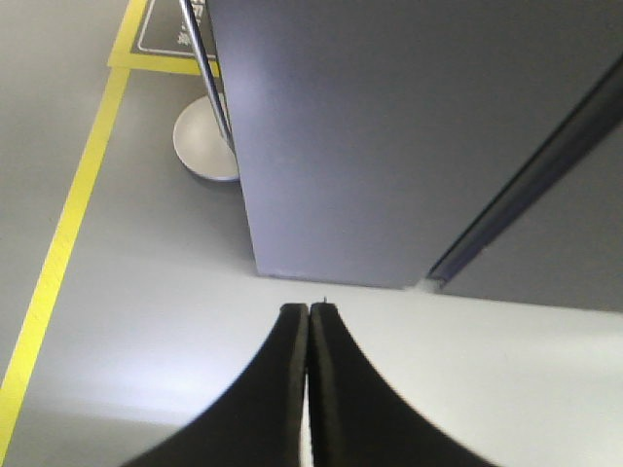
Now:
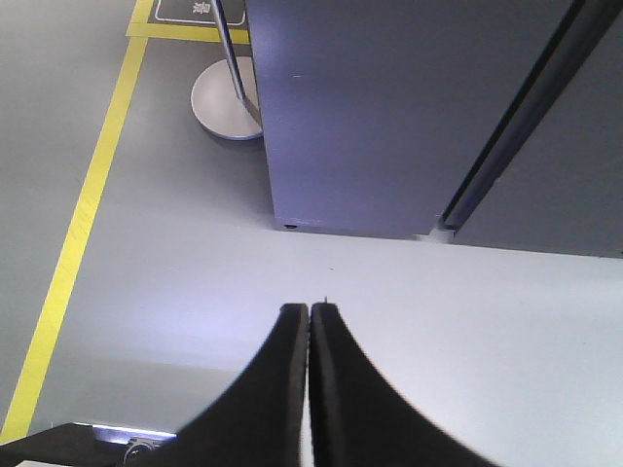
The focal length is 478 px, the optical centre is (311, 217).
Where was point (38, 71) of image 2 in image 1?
[13, 102]
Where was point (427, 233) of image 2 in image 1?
[414, 284]
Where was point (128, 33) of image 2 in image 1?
[109, 63]
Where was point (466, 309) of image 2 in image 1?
[452, 367]
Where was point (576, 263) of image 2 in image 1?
[562, 318]
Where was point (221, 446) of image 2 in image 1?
on the gripper
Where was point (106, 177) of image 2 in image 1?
[82, 218]
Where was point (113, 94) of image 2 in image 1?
[91, 129]
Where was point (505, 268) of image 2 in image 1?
[491, 322]
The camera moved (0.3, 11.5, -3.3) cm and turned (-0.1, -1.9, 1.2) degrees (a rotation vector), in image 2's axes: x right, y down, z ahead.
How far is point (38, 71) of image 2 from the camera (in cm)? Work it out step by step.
Same point in image 1: (13, 102)
Lens distortion: small
Corrected for the turn = (13, 102) rotated by (0.1, 1.9, -1.2) degrees = (32, 109)
Shift in y = 109 - 71 = 38 px
Pixels from centre = 109 - 217 = -108 px
Depth = (focal length × move down - pixels from centre × move ahead) / shift = (478 × 11.5 - (-108) × (-3.3)) / 38 = (5497 - 356.4) / 38 = 5140.6 / 38 = 135.3 cm
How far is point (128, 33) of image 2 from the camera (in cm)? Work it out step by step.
Same point in image 1: (109, 63)
Lens distortion: small
Corrected for the turn = (109, 63) rotated by (0.1, 1.9, -1.2) degrees = (124, 68)
Shift in y = 68 - 33 = 35 px
Pixels from centre = 68 - 217 = -149 px
Depth = (focal length × move down - pixels from centre × move ahead) / shift = (478 × 11.5 - (-149) × (-3.3)) / 35 = (5497 - 491.7) / 35 = 5005.3 / 35 = 143.0 cm
